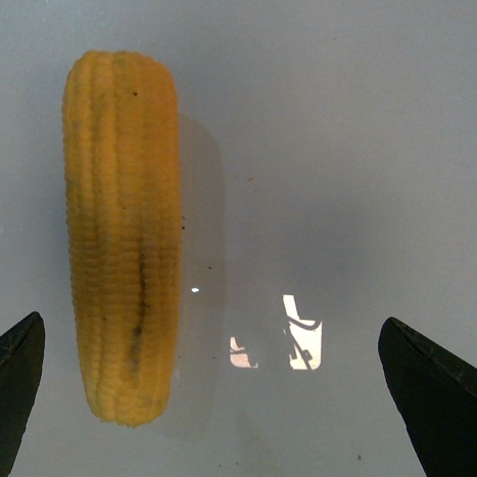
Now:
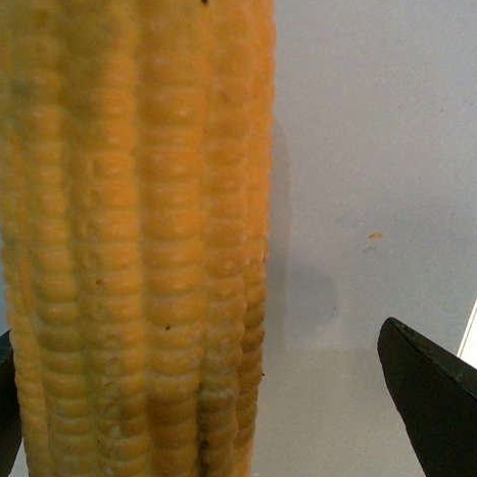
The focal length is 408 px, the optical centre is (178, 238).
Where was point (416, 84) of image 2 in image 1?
[258, 103]
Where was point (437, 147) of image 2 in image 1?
[279, 132]
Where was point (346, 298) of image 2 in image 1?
[252, 223]
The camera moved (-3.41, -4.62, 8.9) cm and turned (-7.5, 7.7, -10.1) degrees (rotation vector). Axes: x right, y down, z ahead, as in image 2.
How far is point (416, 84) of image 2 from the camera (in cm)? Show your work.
In image 1: (258, 103)
Lens distortion: small
With the camera's turn undone = (258, 103) rotated by (7.5, -7.7, 10.1) degrees = (233, 57)
Shift in x = 233 - 416 = -183 px
Pixels from centre = 233 - 178 = 55 px
Depth = (focal length * move right - pixels from centre * move ahead) / shift = (408 * (-3.41) - 55 * 8.9) / (-183) = (-1391.28 - 489.5) / (-183) = -1880.78 / (-183) = 10.3 cm
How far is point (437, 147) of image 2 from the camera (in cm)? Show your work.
In image 1: (279, 132)
Lens distortion: small
With the camera's turn undone = (279, 132) rotated by (7.5, -7.7, 10.1) degrees = (247, 92)
Shift in x = 247 - 437 = -190 px
Pixels from centre = 247 - 178 = 69 px
Depth = (focal length * move right - pixels from centre * move ahead) / shift = (408 * (-3.41) - 69 * 8.9) / (-190) = (-1391.28 - 614.1) / (-190) = -2005.38 / (-190) = 10.6 cm
